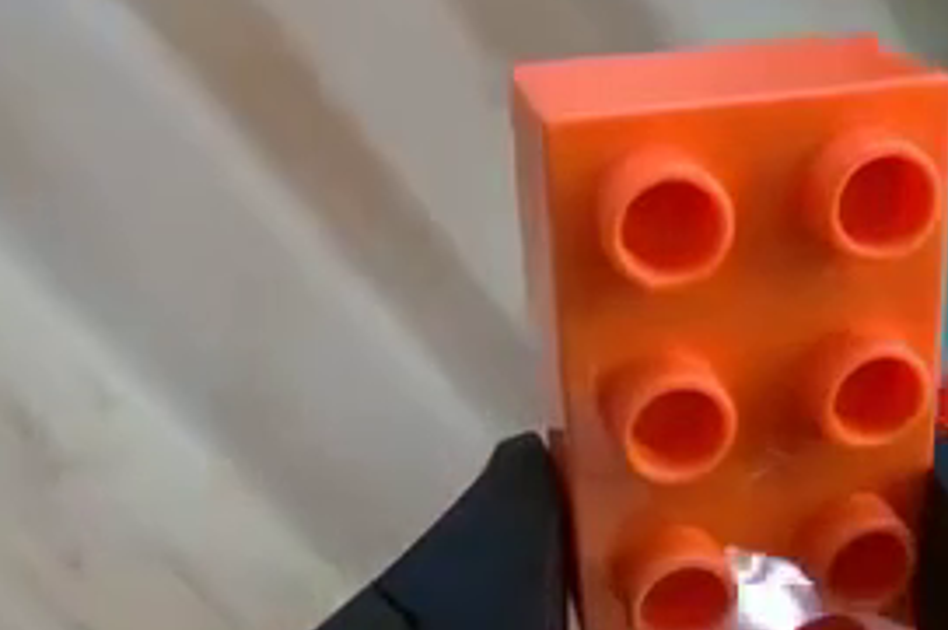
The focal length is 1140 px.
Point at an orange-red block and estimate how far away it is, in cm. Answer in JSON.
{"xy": [732, 166], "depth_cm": 8.0}
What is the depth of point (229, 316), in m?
0.218
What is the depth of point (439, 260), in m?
0.227
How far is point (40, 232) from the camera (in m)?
0.204
